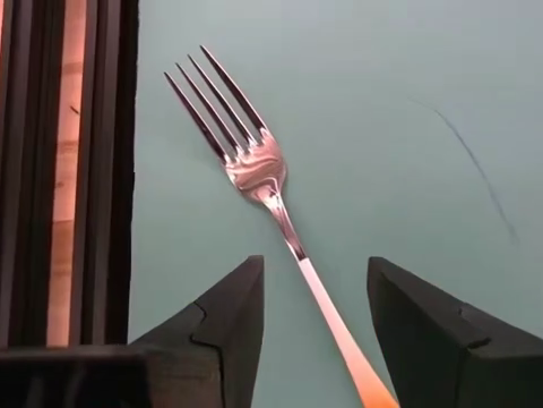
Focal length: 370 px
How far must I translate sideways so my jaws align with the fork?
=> Left by 0.023 metres.
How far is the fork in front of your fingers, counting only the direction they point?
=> About 0.053 metres.
